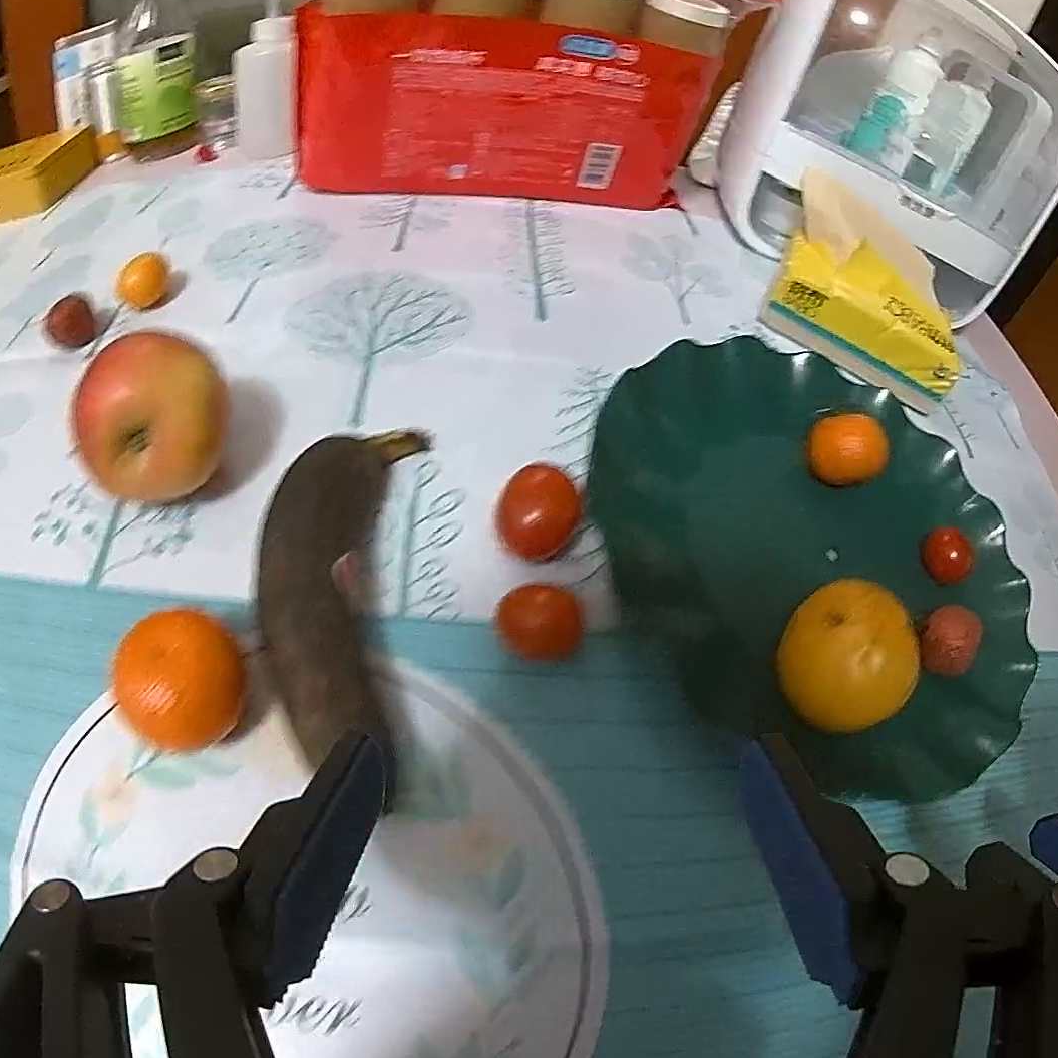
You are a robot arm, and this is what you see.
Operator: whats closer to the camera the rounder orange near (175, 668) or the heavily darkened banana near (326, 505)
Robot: rounder orange
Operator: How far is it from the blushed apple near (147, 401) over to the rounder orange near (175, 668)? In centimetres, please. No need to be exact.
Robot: 10
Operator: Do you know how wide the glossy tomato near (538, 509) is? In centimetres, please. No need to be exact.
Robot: 3
